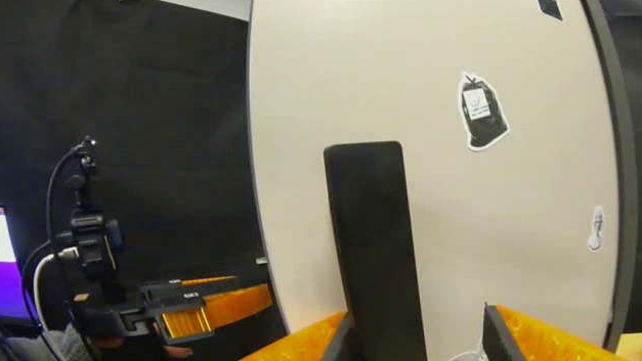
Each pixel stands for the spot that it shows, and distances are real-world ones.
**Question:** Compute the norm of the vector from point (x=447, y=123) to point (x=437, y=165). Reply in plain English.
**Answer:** Estimated: 2.5 cm.

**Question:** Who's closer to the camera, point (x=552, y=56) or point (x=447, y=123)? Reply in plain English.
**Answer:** That would be point (x=447, y=123).

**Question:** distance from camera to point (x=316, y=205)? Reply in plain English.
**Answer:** I'd estimate 12.7 cm.

